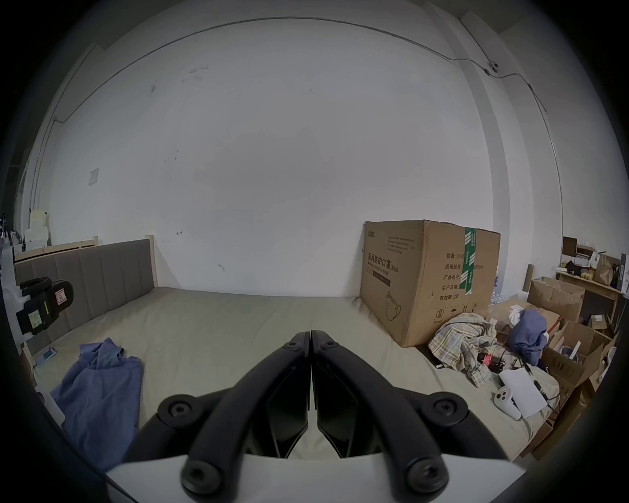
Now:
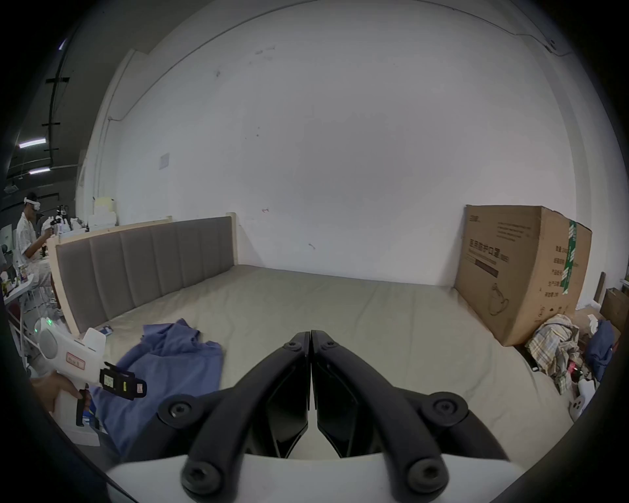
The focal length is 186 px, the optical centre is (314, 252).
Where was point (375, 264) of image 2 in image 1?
[281, 281]
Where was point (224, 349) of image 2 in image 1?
[143, 362]
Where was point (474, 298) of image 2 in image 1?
[375, 305]
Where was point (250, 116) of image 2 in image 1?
[173, 138]
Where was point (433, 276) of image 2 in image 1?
[337, 288]
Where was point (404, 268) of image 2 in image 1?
[308, 283]
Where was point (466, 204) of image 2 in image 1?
[365, 221]
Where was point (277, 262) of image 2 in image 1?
[192, 283]
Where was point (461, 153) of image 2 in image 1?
[363, 175]
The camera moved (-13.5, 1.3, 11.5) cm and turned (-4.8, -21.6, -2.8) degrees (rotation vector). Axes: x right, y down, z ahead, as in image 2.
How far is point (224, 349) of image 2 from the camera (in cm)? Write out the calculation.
Match in image 1: (143, 362)
Lens distortion: too large to triangulate
Estimated depth ≈ 46.2 cm
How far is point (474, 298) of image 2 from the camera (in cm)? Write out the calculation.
Match in image 1: (375, 305)
Lens distortion: too large to triangulate
Estimated depth ≈ 67.4 cm
